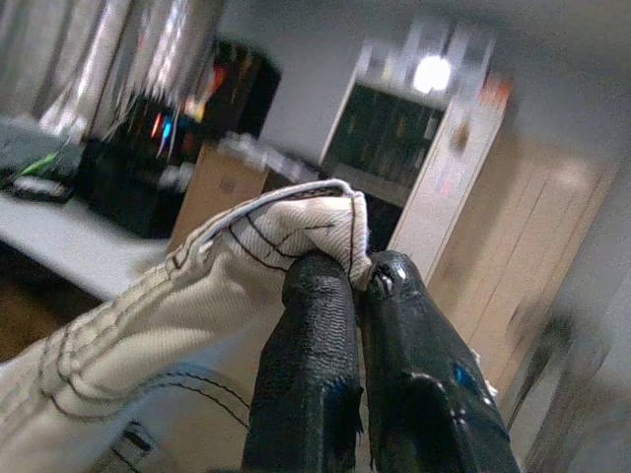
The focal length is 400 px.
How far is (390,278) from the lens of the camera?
0.08 metres

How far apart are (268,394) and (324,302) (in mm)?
19

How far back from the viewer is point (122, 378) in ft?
0.40

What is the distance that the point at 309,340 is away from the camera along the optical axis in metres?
0.07

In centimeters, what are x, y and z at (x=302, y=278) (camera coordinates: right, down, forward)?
(-0.2, 0.7, 7.9)

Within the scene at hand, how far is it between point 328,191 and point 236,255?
0.095 ft

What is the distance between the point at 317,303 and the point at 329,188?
4.1 centimetres

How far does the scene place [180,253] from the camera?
11.5 centimetres

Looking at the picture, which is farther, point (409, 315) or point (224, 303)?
point (224, 303)

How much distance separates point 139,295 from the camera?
0.399ft

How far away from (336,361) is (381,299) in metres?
0.02

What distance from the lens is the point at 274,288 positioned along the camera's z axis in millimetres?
106

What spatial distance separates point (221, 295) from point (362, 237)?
0.04 metres

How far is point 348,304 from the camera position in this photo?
75mm

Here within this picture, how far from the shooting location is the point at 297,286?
0.08 meters

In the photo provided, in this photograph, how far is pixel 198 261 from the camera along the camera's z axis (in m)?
0.11

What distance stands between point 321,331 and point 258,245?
0.04m

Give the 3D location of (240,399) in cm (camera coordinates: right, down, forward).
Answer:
(-2.3, 4.9, 12.6)

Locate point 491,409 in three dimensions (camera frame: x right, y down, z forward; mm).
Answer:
(27, 26, 62)

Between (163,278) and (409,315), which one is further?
(163,278)

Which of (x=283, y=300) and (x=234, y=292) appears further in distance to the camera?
(x=234, y=292)
